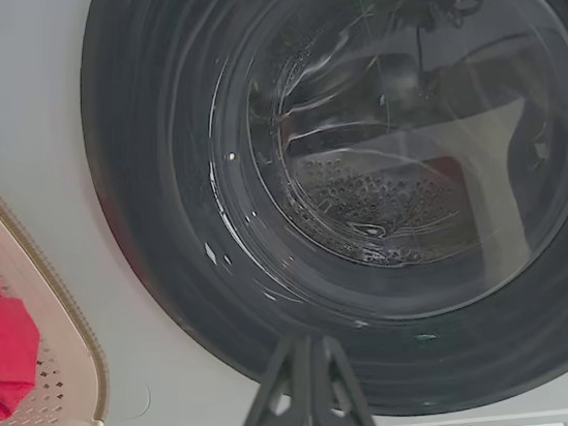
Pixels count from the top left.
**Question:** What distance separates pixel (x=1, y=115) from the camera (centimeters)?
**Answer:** 43.7 cm

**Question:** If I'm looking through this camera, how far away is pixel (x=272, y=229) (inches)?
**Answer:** 18.0 in

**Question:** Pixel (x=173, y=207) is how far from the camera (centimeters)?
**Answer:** 41.4 cm

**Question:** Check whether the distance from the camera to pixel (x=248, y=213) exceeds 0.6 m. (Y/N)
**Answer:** N

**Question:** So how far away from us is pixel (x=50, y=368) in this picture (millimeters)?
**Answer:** 467 mm

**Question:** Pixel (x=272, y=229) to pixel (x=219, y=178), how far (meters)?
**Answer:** 0.066 m

